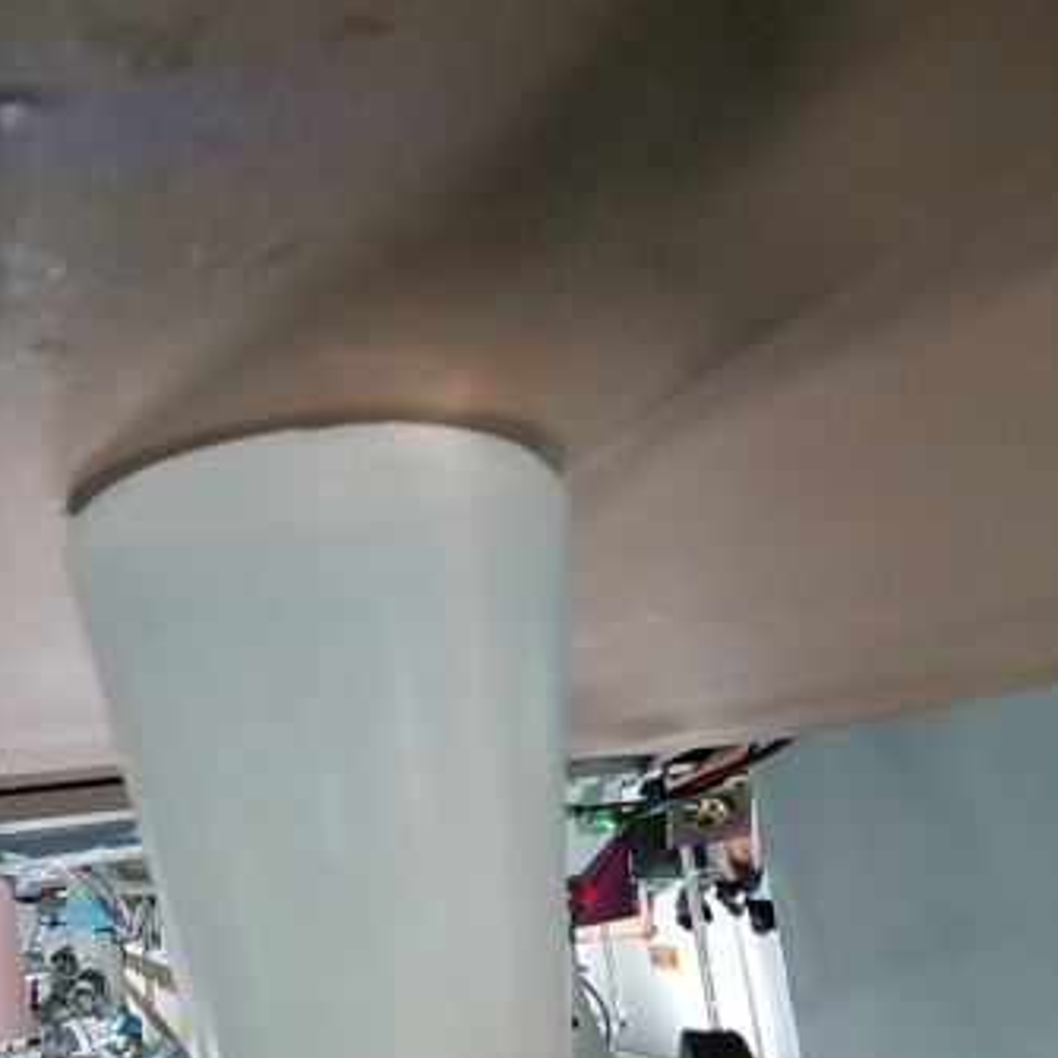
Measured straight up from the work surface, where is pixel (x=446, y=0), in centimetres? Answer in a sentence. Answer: Its height is 0.0 cm.
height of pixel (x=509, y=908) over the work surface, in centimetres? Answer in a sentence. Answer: It's 5.9 cm up.
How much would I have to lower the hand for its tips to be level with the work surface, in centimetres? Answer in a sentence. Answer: I'd estimate 7.5 cm.
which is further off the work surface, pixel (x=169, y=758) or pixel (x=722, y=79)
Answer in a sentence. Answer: Pixel (x=169, y=758) is higher.
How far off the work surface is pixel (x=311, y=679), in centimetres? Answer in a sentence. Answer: Its height is 2.9 cm.
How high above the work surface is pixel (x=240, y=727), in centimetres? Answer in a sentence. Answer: It's 3.3 cm up.
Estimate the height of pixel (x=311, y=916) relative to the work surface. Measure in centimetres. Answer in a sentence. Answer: Its height is 5.7 cm.
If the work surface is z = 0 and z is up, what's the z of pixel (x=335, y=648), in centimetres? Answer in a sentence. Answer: It's 2.6 cm up.
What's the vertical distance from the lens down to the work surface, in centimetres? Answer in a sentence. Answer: The camera is at 4.9 cm.
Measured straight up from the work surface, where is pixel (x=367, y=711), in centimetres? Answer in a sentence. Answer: It's 3.4 cm up.
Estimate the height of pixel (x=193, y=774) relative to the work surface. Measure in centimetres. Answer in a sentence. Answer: It's 3.8 cm up.
